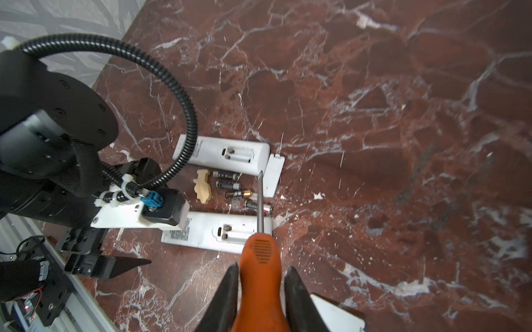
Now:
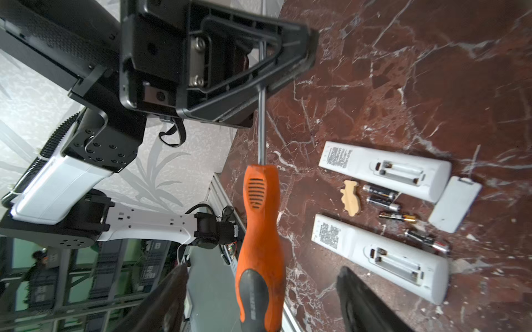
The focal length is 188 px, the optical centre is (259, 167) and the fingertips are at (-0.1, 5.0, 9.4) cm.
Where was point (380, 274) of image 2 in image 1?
[227, 249]
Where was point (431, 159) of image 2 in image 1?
[257, 142]
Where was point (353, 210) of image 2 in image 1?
[205, 197]
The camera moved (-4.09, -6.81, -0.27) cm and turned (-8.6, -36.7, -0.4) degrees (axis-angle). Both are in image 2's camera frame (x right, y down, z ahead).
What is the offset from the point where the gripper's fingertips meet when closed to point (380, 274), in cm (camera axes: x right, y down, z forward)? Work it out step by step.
Match in image 1: (227, 249)
Lens distortion: small
Without the rotation = (227, 249) rotated by (8.6, 36.7, 0.4) degrees = (353, 223)
Parallax in y = 223 - 274 = -51 px
Pixels from centre = 223 - 167 = 56 px
Depth = (focal length × move down - pixels from centre × move ahead) / parallax = (188 × (-6.81) - 56 × (-0.27)) / (-51) = (-1280.28 - (-15.12)) / (-51) = -1265.16 / (-51) = 24.8 cm
Right of the camera ≈ 16.1 cm
Down from the camera ≈ 13.3 cm
Offset = (right, down, depth) - fingertips = (16.1, 13.3, 24.8) - (-0.1, 5.0, 9.4) = (16.2, 8.3, 15.4) cm
Would the fingertips close on that exact spot? no
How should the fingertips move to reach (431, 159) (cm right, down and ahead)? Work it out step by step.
Match in image 1: (257, 142)
Lens distortion: small
Without the rotation = (257, 142) rotated by (8.6, 36.7, 0.4) degrees = (399, 102)
Parallax in y = 102 - 159 = -57 px
Pixels from centre = 102 - 167 = -65 px
Depth = (focal length × move down - pixels from centre × move ahead) / parallax = (188 × (-6.81) - (-65) × (-0.27)) / (-57) = (-1280.28 - 17.55) / (-57) = -1297.83 / (-57) = 22.8 cm
Right of the camera ≈ 21.0 cm
Down from the camera ≈ -0.9 cm
Offset = (right, down, depth) - fingertips = (21.0, -0.9, 22.8) - (-0.1, 5.0, 9.4) = (21.1, -5.9, 13.4) cm
Would the fingertips close on that exact spot? no
